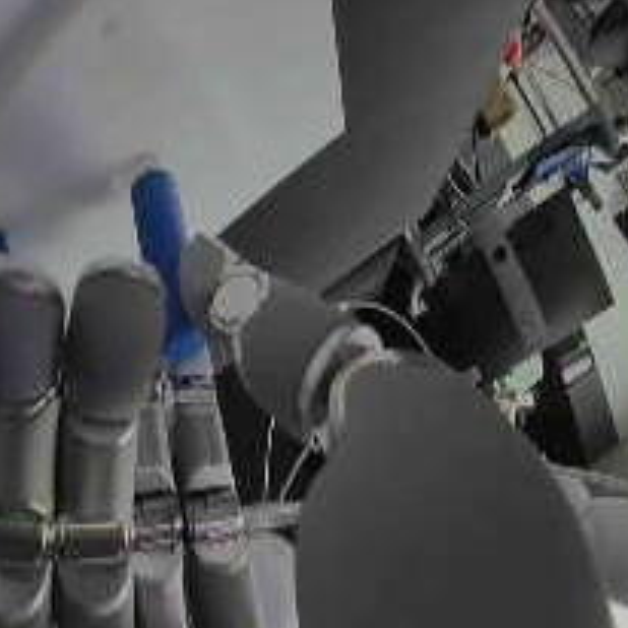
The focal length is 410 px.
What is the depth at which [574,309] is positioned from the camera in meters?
1.023

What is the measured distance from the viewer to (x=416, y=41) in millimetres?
187

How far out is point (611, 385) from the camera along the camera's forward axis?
2697 mm

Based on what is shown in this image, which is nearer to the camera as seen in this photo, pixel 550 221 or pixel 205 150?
pixel 205 150

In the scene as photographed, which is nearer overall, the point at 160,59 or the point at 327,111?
the point at 160,59

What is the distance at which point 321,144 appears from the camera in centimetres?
22.1

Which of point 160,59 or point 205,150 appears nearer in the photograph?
point 160,59

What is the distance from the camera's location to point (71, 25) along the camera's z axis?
77mm

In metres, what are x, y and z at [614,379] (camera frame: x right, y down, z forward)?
(2.277, 0.273, 2.681)

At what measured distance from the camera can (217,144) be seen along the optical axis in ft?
0.519

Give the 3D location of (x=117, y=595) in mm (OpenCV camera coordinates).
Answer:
(-40, 45, 69)

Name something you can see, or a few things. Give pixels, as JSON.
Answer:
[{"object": "blue peg", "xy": [163, 257]}]

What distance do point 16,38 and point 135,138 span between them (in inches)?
2.14

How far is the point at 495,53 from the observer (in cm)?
24.3

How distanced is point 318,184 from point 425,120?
8.7 centimetres

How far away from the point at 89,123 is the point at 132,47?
2.2 centimetres

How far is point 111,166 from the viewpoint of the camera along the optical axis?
12.4 centimetres

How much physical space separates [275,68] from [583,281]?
1.120 m
